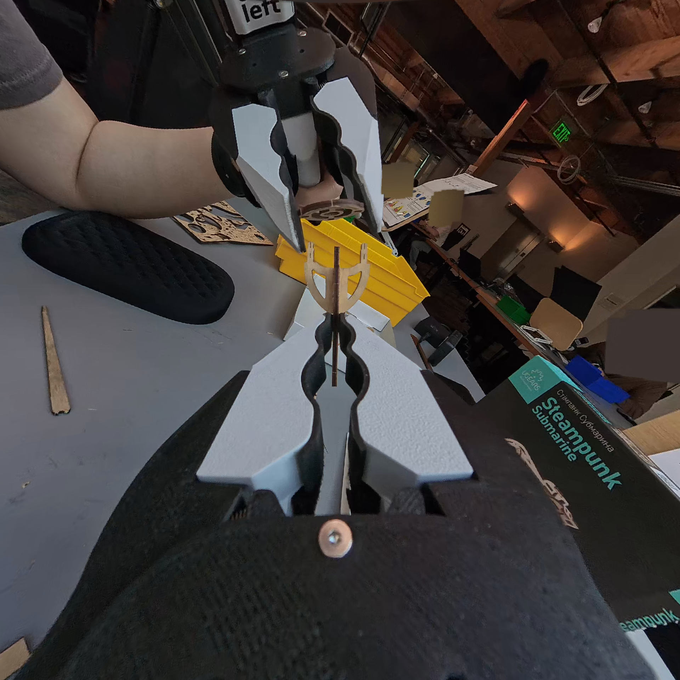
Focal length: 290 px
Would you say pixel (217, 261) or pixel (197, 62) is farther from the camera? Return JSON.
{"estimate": "pixel (197, 62)"}
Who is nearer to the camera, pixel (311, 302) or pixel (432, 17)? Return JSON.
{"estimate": "pixel (311, 302)"}
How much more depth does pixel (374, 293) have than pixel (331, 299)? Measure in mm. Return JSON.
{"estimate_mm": 411}
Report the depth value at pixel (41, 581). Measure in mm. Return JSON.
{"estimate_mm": 134}
